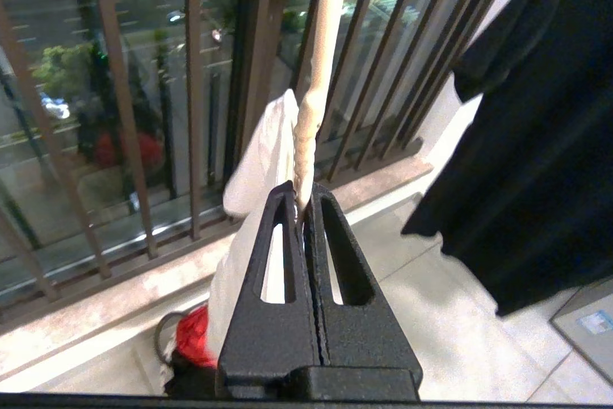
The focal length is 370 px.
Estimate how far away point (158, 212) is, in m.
0.990
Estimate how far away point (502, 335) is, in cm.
143.3
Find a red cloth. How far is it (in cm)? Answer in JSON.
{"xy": [192, 324], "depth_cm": 91.8}
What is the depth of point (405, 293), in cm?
146.9
